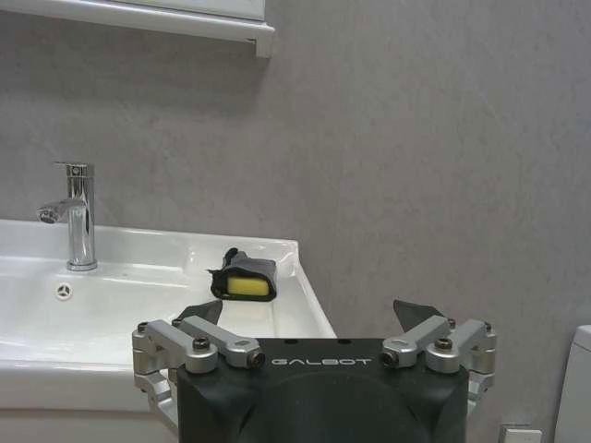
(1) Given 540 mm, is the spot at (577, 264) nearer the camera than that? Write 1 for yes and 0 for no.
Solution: 0
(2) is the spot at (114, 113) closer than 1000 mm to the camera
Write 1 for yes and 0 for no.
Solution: 1
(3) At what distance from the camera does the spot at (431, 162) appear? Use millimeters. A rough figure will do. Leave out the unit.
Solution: 768
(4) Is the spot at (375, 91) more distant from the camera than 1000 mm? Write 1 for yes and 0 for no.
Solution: 0
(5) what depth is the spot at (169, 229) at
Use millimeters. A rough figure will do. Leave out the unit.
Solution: 735
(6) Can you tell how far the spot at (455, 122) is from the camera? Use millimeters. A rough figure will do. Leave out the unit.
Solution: 762
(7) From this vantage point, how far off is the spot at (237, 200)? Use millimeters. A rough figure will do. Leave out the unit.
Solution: 742
